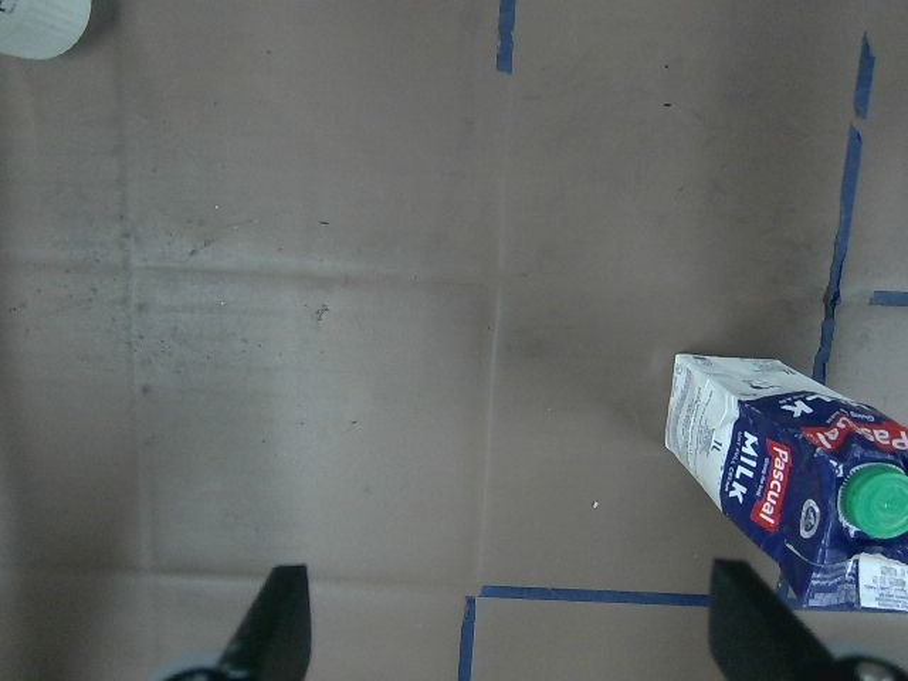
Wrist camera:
Project the fingertip-to-green cap at pixel (874, 490) vector onto the approach axis: how long is it? No need to be exact. Don't use digits.
five inches
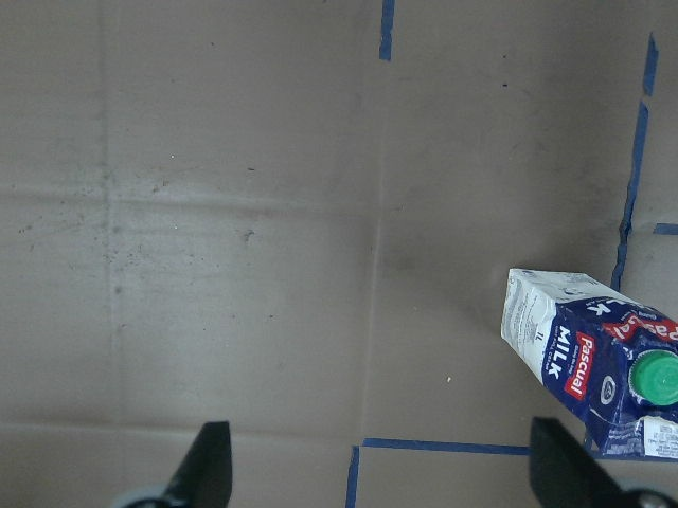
Project the fingertip-to-green cap at pixel (653, 376) vector onto the approach axis: how long is it? No need to be exact. Don't use digits.
five inches
